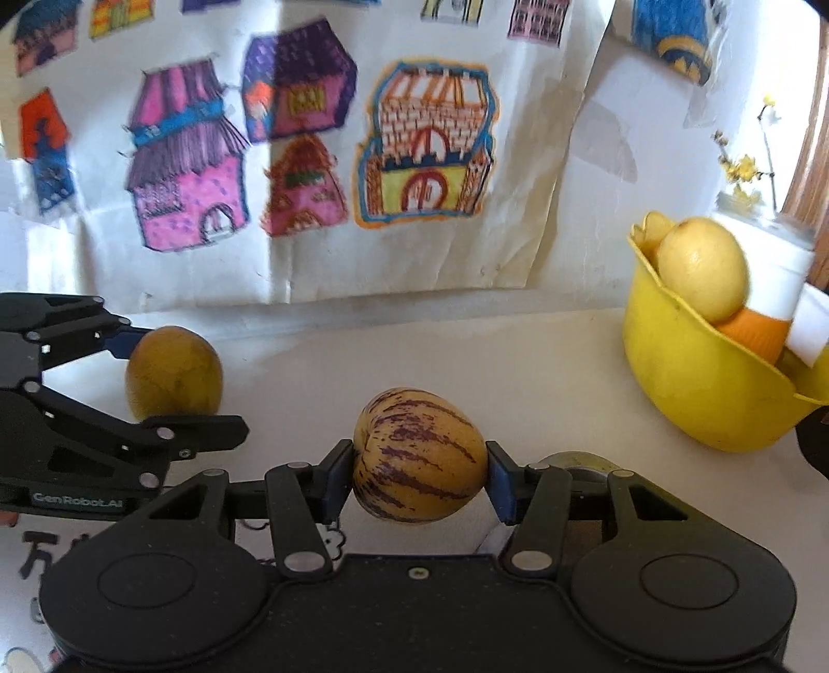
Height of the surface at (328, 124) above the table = 14.1 centimetres.
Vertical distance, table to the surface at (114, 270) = 7.3 centimetres.
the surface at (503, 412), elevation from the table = 0.0 centimetres.
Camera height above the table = 17.6 centimetres.
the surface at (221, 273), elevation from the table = 5.8 centimetres.
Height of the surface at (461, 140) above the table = 13.3 centimetres.
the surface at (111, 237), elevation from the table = 9.3 centimetres.
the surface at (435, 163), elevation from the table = 11.8 centimetres.
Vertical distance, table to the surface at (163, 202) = 10.8 centimetres.
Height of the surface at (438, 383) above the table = 0.0 centimetres.
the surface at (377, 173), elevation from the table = 11.2 centimetres.
